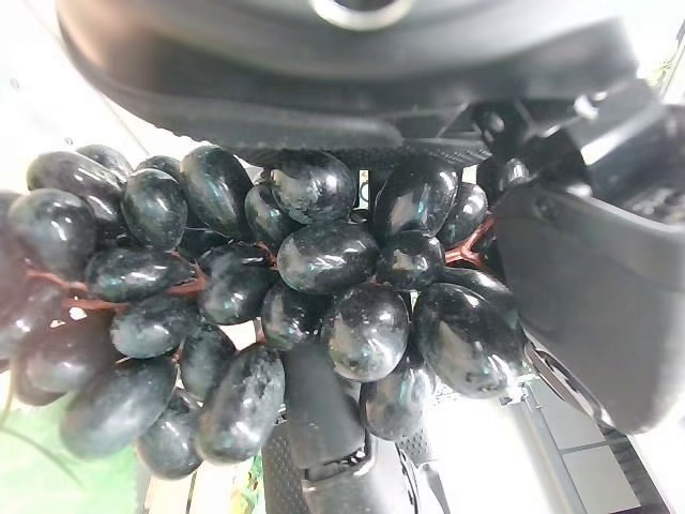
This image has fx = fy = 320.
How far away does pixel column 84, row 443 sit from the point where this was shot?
95 mm.
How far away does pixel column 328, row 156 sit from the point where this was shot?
74 mm.
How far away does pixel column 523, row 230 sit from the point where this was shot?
63 mm.
